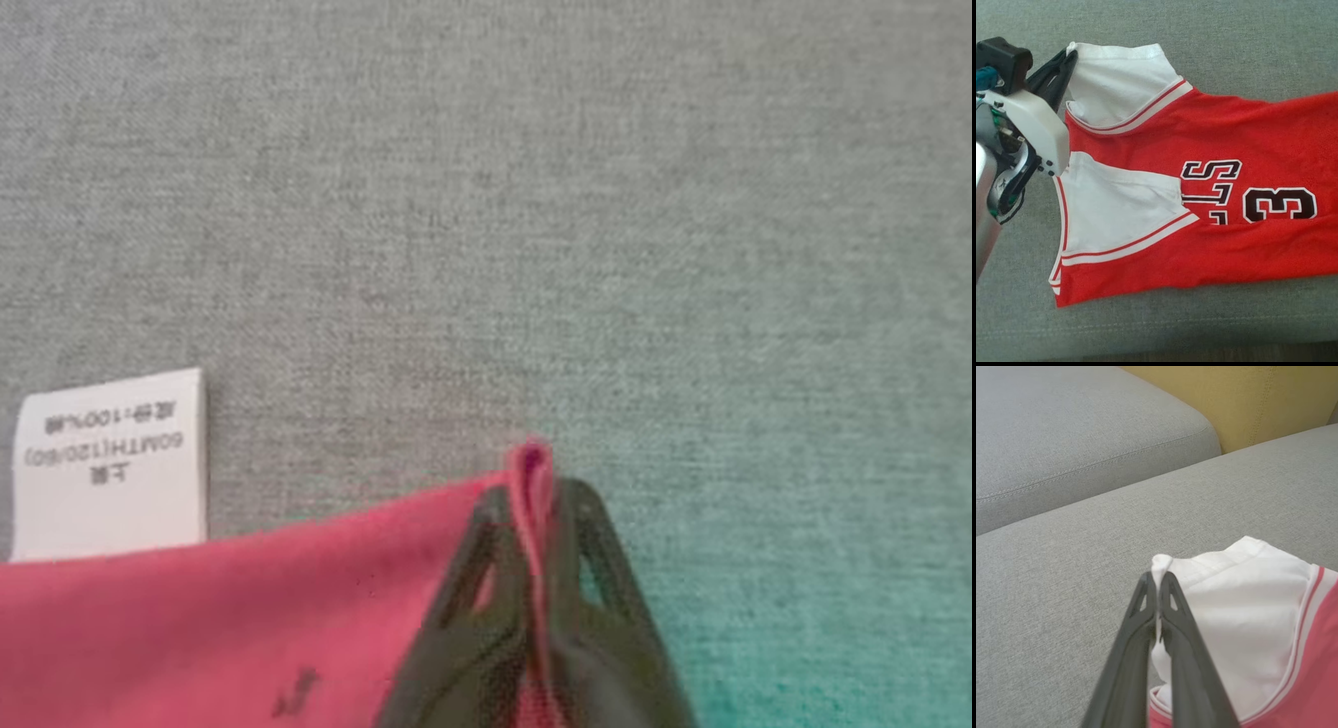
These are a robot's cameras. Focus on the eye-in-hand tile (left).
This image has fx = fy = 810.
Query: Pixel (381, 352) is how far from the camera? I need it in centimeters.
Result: 12.0 cm
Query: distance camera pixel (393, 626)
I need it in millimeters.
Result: 99 mm
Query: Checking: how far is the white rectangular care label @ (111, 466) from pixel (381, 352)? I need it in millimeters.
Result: 40 mm
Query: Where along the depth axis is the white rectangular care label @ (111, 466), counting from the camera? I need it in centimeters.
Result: 11.4 cm
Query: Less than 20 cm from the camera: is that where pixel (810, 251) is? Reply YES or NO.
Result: YES
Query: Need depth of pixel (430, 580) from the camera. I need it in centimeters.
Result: 10.1 cm
